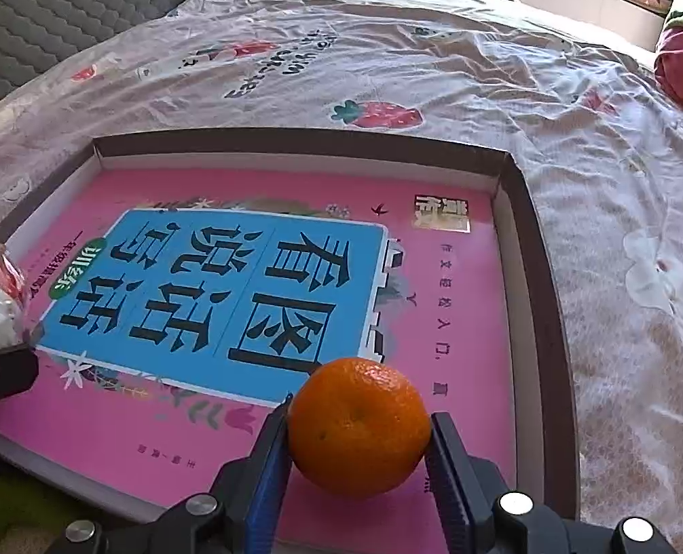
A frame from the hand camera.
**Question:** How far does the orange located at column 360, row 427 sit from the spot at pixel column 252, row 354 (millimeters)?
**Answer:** 76mm.

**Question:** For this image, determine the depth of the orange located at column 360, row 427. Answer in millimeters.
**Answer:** 96mm.

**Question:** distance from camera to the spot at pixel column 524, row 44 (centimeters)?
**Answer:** 55.8cm.

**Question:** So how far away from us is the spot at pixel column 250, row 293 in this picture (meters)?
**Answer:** 0.186m.

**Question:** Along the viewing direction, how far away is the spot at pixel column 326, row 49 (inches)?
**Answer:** 18.3in.

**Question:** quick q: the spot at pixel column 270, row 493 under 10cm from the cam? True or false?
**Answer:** True.

